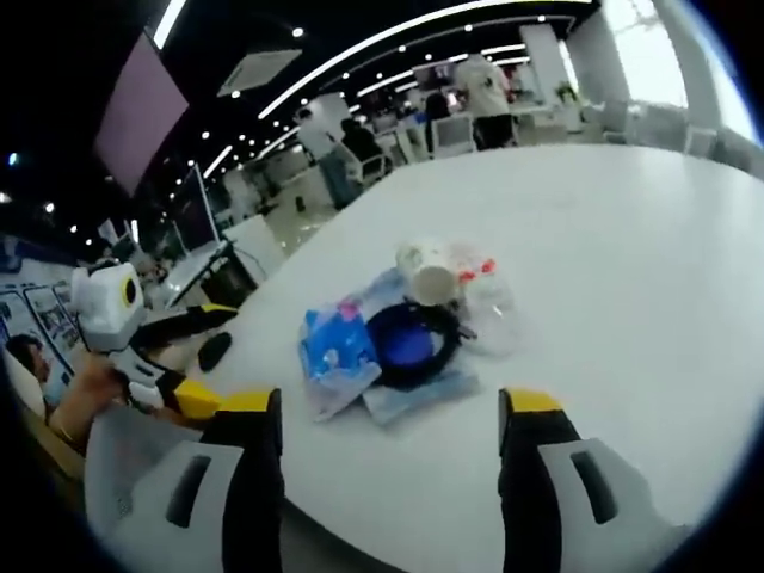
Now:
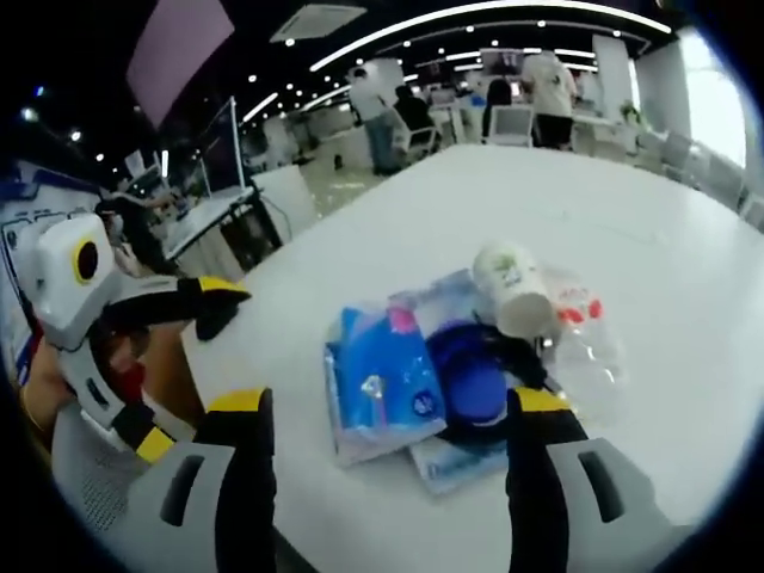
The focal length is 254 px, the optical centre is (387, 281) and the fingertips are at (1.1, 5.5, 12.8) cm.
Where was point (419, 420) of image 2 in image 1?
[360, 369]
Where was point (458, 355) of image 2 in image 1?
[391, 324]
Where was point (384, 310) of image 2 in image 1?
[336, 308]
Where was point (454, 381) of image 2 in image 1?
[387, 342]
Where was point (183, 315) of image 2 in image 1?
[194, 331]
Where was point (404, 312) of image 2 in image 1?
[350, 306]
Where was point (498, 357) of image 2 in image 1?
[423, 323]
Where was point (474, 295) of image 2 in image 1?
[403, 285]
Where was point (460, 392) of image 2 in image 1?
[392, 348]
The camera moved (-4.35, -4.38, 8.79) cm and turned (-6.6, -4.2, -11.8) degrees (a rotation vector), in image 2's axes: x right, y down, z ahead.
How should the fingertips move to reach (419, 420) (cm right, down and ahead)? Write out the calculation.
Same point in image 1: (360, 369)
Lens distortion: too large to triangulate
Depth by eye ≈ 15.3 cm
Right of the camera ≈ 2.2 cm
Down from the camera ≈ 9.4 cm
Offset = (right, down, depth) - fingertips = (2.2, 9.4, 15.3) - (1.1, 5.5, 12.8) = (1.1, 3.9, 2.5) cm
If I closed now, would that point be between the fingertips? no
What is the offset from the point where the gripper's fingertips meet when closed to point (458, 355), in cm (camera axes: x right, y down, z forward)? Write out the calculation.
Same point in image 1: (391, 324)
Lens distortion: small
Without the rotation = (391, 324) rotated by (6.6, 4.2, 11.8) degrees = (404, 296)
Parallax in y = 296 - 355 = -59 px
Pixels from centre = 296 - 281 = 15 px
Depth = (focal length * move down - pixels from centre * move ahead) / parallax = (254 * (-4.38) - 15 * 8.79) / (-59) = (-1112.52 - 131.85) / (-59) = -1244.37 / (-59) = 21.1 cm
Right of the camera ≈ 6.3 cm
Down from the camera ≈ 6.4 cm
Offset = (right, down, depth) - fingertips = (6.3, 6.4, 21.1) - (1.1, 5.5, 12.8) = (5.2, 0.9, 8.3) cm
If I closed now, would that point be between the fingertips? no
